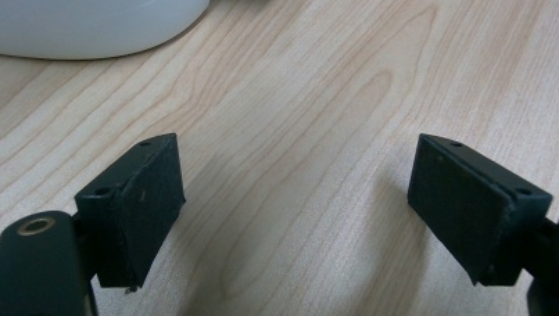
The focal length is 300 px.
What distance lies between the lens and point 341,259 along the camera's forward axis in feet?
0.31

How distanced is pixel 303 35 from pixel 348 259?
0.316 feet

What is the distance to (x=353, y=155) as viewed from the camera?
111 millimetres

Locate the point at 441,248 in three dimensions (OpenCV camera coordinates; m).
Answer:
(0.053, 0.030, 0.097)

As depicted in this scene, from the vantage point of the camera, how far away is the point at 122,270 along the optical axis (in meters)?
0.07

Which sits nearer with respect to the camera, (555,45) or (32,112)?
(32,112)

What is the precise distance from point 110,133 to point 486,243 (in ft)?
0.40

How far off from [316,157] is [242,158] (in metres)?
0.03

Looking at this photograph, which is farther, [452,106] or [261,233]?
[452,106]

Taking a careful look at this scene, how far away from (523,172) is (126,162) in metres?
0.13

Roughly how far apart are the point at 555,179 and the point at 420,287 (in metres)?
0.07

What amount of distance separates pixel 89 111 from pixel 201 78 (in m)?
0.04

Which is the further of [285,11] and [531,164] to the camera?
[285,11]

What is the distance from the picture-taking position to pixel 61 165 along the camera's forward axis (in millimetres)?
106

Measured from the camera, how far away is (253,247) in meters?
0.10

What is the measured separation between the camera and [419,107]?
120 mm

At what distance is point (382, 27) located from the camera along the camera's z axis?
5.44 inches

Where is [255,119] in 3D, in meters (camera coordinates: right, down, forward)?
(-0.009, -0.015, 0.116)

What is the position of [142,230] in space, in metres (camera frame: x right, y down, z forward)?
(-0.032, 0.017, 0.070)

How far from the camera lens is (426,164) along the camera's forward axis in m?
0.08

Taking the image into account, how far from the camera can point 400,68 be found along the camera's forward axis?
0.13 m
